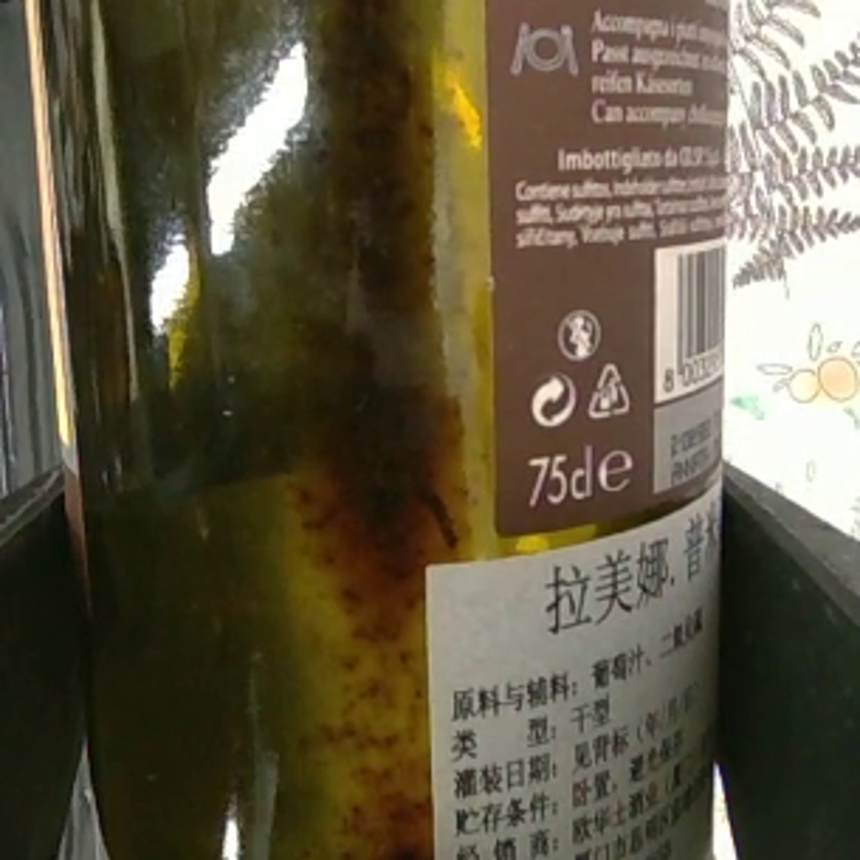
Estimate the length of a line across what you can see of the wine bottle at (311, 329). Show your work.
Physical span ~ 6.4 cm
Opposite edges: (57, 329), (720, 329)
Span in the image = 720 - 57 = 663 px
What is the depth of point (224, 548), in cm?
9.4
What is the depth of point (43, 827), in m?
0.12
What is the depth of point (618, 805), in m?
0.10
